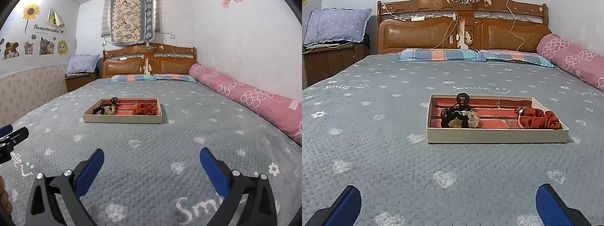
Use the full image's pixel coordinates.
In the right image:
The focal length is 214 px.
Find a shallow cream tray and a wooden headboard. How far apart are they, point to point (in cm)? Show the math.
Shallow cream tray: pixel (497, 136), depth ≈ 44.3 cm
Wooden headboard: pixel (463, 27), depth ≈ 191.6 cm
Gap in the image plane ≈ 99.6 cm
Depth gap = 191.6 - 44.3 = 147.3 cm
Straight-line distance = √(gap in the image plane² + depth gap²) = √(99.6² + 147.3²) = 177.8 cm
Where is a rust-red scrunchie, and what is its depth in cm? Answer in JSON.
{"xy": [539, 119], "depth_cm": 44.7}
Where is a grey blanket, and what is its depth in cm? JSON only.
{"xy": [413, 170], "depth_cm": 36.2}
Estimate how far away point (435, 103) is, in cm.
65.2
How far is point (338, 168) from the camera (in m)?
0.35
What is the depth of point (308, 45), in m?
1.67
